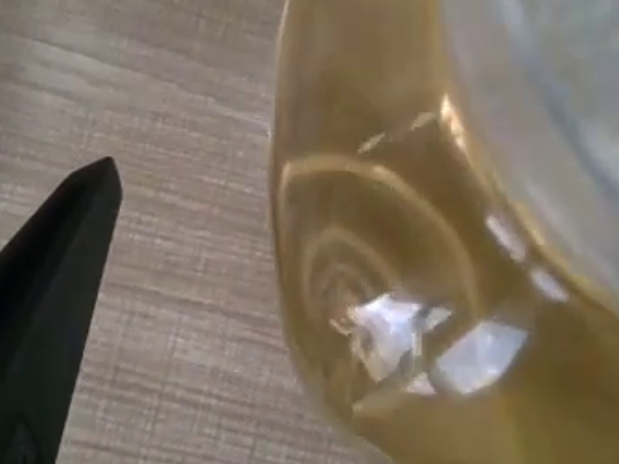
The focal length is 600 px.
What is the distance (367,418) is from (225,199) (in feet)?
0.257

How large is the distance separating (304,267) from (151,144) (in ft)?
0.199

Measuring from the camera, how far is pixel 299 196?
184mm

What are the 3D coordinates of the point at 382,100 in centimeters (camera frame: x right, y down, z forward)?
(2.3, -4.1, 18.6)

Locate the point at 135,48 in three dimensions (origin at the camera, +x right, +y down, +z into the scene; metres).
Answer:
(-0.055, -0.058, 0.186)

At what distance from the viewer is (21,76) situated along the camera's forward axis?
182 millimetres

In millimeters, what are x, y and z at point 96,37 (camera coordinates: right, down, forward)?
(-67, -61, 185)

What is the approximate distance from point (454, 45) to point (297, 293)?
0.094 metres

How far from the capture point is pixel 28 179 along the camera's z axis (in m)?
0.181

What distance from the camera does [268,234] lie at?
0.186 m

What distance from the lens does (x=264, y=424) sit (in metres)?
0.184

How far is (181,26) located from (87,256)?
4.33 inches

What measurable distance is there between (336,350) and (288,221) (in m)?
0.041

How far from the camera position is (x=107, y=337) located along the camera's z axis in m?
0.181

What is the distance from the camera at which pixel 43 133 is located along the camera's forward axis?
0.182 meters

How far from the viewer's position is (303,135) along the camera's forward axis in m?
0.184

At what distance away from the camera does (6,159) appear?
0.181 m

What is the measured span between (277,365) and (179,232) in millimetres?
50
